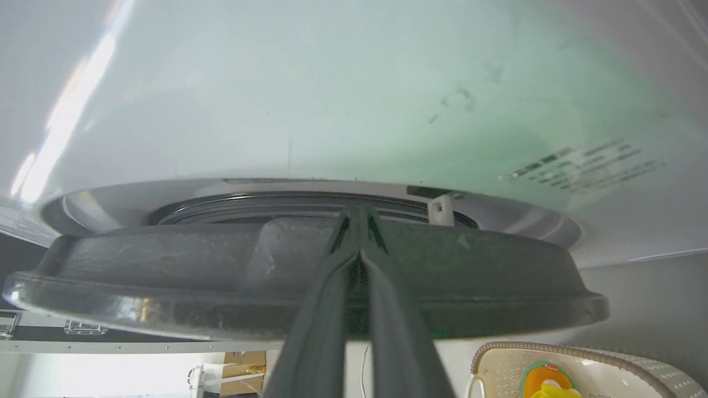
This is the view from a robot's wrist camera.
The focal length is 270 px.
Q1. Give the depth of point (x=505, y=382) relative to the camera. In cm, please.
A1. Looks like 47.2 centimetres.

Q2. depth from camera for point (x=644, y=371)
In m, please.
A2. Estimated at 0.271 metres.

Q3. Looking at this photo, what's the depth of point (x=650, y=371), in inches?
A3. Close to 10.8 inches.

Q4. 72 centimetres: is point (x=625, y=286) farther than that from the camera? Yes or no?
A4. No.

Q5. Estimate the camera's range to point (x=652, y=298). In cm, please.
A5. Somewhere near 37.5 centimetres.

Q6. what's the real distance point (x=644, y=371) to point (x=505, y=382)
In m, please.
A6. Around 0.250 metres, point to point.

